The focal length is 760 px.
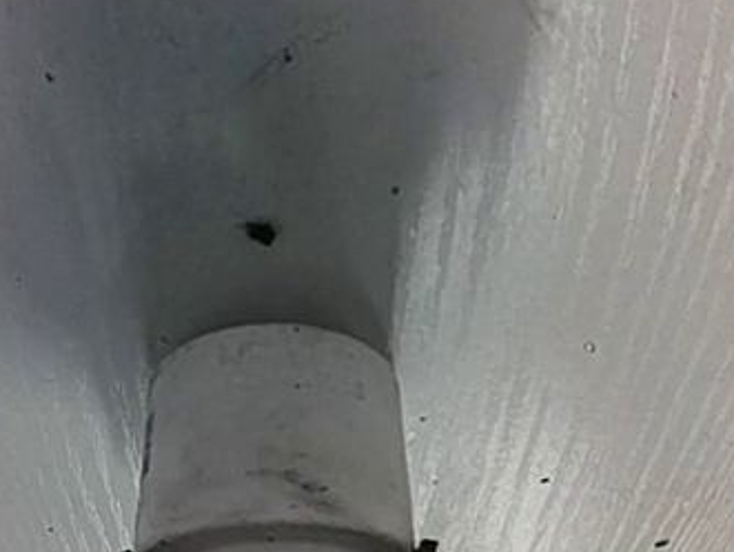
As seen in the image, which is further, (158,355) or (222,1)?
(158,355)

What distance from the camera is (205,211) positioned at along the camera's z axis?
94mm

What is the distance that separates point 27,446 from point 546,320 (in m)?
0.090

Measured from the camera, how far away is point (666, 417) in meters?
0.129

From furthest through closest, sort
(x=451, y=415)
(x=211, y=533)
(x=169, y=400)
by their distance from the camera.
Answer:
(x=451, y=415), (x=169, y=400), (x=211, y=533)

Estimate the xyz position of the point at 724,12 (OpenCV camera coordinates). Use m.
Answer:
(0.044, -0.031, 0.082)

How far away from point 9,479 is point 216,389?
65mm

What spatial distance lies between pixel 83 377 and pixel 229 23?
63 millimetres

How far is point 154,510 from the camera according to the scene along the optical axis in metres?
0.082

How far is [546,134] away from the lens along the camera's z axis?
0.298ft

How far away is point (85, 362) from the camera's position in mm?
110

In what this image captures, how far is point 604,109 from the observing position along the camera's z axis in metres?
0.089

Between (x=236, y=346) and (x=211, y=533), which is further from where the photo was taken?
(x=236, y=346)

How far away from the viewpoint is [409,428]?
0.406 ft

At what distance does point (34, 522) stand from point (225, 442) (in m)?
0.080

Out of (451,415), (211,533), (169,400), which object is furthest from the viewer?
(451,415)

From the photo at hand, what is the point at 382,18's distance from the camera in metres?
0.080

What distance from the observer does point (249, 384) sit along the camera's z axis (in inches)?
3.64

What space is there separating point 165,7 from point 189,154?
19 millimetres

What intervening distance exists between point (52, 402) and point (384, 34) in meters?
0.080

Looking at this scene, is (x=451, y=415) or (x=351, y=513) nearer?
(x=351, y=513)

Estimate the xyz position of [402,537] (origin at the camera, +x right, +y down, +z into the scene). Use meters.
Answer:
(0.004, 0.030, 0.083)

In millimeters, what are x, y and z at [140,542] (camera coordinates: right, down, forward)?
(-25, 31, 81)
